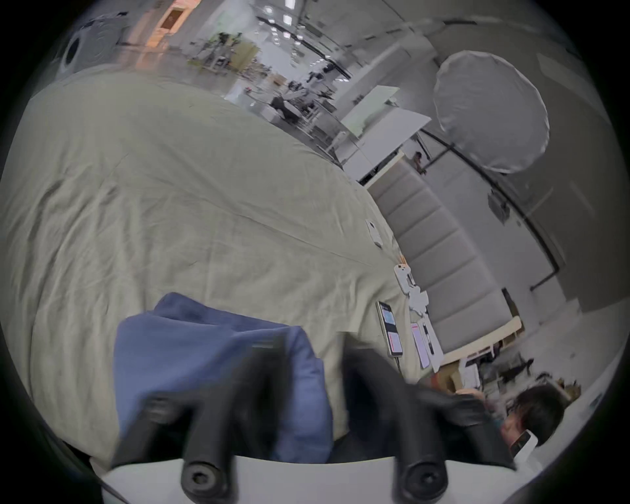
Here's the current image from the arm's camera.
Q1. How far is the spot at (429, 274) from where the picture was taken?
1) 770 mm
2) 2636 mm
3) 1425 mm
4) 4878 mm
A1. 1

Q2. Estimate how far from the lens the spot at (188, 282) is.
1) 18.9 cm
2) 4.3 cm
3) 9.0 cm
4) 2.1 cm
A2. 1

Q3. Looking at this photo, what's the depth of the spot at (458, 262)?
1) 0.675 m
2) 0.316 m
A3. 1

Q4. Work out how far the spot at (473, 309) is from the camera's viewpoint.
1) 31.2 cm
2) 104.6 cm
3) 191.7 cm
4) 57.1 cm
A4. 4

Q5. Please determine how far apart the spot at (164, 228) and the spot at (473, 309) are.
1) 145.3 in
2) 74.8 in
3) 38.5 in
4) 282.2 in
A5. 3

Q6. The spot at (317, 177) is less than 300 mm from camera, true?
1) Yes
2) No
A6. 2

